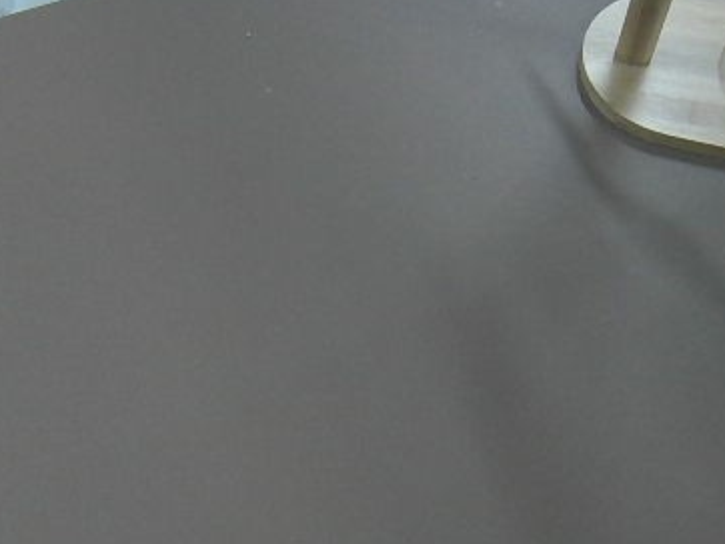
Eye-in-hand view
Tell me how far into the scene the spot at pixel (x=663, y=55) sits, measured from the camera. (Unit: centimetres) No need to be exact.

61 centimetres

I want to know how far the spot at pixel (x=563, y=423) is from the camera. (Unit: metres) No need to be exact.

0.49 metres

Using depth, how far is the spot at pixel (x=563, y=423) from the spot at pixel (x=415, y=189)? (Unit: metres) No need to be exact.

0.17 metres

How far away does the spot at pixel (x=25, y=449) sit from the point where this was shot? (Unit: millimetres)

487 millimetres

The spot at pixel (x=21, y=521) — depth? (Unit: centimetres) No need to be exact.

47 centimetres

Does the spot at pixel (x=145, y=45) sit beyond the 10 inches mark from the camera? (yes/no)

yes

